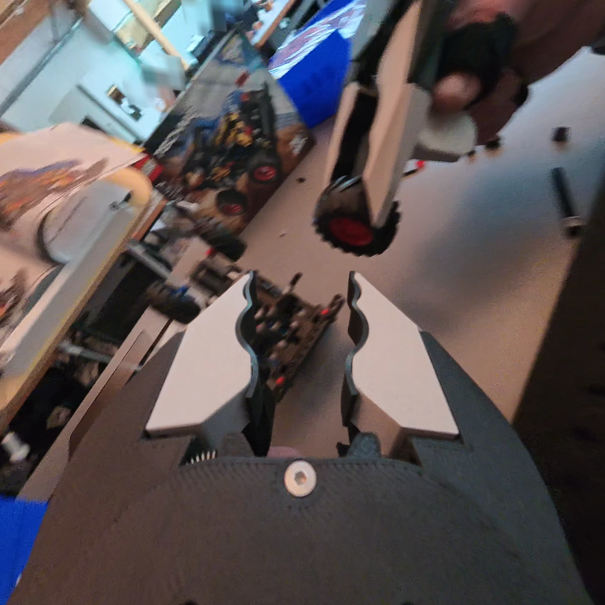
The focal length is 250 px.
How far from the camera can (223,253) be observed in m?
0.261

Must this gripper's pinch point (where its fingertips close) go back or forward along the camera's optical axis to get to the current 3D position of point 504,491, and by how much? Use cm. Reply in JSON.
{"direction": "back", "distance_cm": 10.1}

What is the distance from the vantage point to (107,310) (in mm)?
1304

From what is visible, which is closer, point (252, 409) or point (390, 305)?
point (252, 409)

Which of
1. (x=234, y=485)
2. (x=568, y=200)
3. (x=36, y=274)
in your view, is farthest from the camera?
(x=36, y=274)

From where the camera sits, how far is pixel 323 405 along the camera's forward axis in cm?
21.8

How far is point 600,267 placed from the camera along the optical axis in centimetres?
13.8

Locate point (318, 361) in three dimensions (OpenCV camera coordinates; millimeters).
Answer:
(15, 56, 242)

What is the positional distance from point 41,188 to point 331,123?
0.446 metres

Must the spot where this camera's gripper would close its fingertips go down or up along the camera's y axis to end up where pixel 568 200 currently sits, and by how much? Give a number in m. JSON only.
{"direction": "up", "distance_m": 0.054}

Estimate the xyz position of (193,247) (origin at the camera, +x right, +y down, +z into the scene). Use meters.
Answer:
(-0.270, -0.137, 0.627)

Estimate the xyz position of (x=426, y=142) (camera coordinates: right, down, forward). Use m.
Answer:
(0.066, -0.085, 0.135)

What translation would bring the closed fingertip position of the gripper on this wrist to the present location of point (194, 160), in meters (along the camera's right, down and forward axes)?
(-0.171, -0.208, 0.249)

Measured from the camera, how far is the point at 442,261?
0.702 feet

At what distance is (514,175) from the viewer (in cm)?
21.2

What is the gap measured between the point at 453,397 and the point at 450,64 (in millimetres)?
157

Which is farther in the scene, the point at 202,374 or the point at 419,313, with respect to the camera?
the point at 419,313

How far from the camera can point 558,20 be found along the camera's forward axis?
0.438ft

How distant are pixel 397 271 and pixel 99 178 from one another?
0.306 meters

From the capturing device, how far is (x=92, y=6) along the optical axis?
466.4cm

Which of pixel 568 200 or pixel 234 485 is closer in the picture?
pixel 234 485

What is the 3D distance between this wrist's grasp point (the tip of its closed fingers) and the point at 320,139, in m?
0.432

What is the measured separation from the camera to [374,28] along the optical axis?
0.493 ft

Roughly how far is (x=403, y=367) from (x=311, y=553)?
0.051 metres

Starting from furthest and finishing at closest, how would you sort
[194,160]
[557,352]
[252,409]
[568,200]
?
[194,160] > [568,200] > [557,352] > [252,409]

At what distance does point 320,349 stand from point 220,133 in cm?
37.7

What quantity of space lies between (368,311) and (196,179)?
0.423 m
